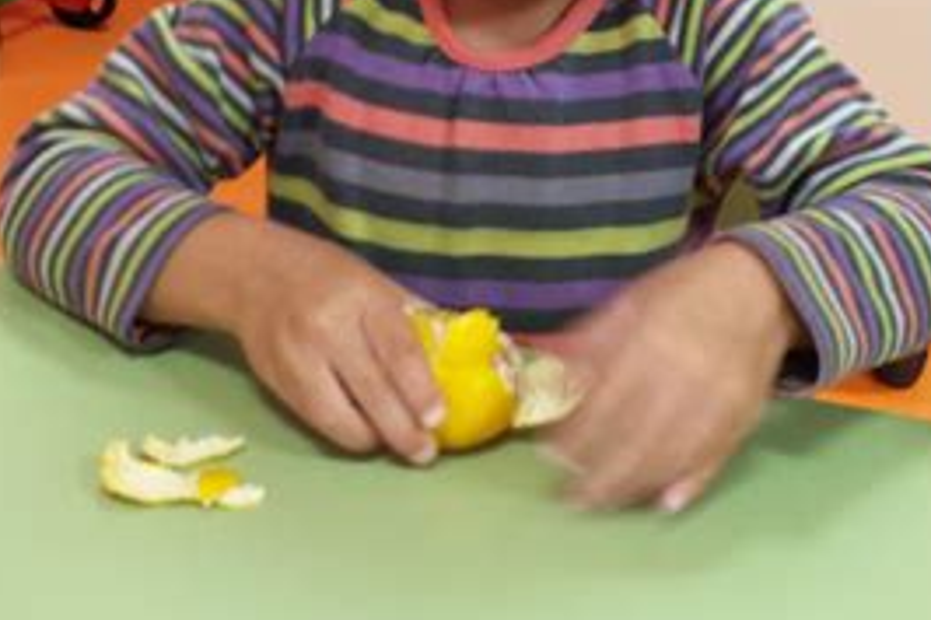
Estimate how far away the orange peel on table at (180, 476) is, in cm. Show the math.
Edge pixels: (99, 486), (261, 486)
Physical span ≈ 5.1 cm
Span in the image = 261 - 99 = 162 px
Focal length ≈ 1480 px
Distance from the camera = focal length * physical span / span in the image = 1480 * 5.1 / 162 = 46.6 cm
